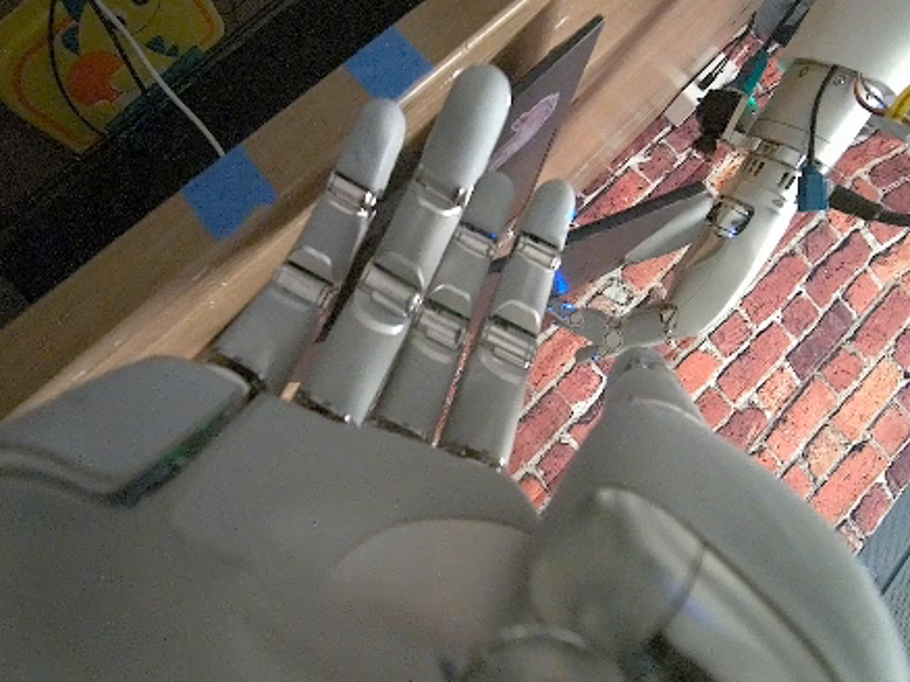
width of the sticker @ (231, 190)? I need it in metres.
0.023 meters
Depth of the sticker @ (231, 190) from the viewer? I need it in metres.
0.142 meters
